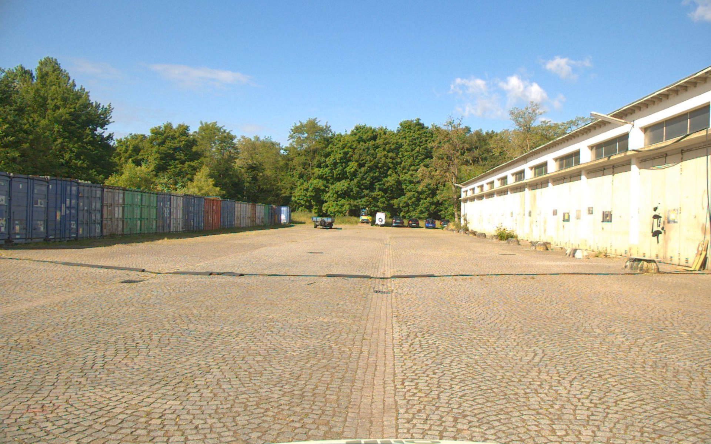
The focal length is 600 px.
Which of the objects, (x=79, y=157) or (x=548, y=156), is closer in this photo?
(x=548, y=156)

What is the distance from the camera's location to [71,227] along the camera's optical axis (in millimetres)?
26460

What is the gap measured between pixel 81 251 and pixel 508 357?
781 inches

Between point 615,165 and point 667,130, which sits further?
point 615,165

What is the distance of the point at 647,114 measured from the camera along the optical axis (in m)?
22.0

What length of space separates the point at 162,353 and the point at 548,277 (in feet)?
37.4

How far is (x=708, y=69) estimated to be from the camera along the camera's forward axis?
56.2ft

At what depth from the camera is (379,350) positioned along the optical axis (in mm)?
7168

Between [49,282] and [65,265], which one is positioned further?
[65,265]

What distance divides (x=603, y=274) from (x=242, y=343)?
39.7 feet

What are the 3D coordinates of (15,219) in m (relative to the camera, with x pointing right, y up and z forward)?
(-12.88, -0.03, 22.25)

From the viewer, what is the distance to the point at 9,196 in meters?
21.9

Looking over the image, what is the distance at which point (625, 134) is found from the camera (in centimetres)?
2451

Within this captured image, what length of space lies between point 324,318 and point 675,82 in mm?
15464

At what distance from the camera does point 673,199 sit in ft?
66.5

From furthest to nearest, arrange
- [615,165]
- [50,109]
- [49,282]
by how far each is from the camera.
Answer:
[50,109] > [615,165] > [49,282]

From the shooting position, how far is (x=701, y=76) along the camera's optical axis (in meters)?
17.9

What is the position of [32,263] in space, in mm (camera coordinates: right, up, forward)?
(-9372, -1233, 17033)

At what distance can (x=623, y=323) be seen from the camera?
8.84m

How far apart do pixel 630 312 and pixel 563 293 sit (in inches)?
103

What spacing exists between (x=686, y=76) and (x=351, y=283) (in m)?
12.2

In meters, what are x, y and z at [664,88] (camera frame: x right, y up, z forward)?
(10.05, 4.11, 19.80)

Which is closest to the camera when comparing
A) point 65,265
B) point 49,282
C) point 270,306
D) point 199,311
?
point 199,311
